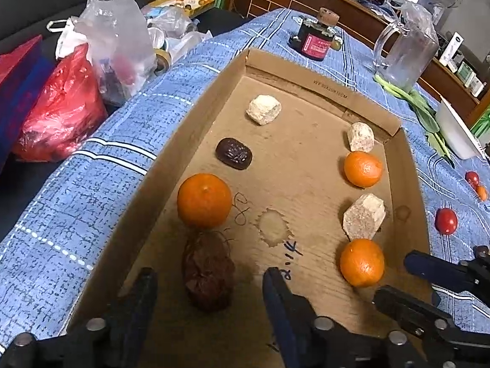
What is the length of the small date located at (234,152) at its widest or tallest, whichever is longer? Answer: Approx. 2.8 cm.
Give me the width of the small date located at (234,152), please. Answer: Approx. 1.9 cm.
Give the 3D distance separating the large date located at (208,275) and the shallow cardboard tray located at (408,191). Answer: Approx. 21.0 cm.
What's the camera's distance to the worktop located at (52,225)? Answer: Approx. 13.7 cm.
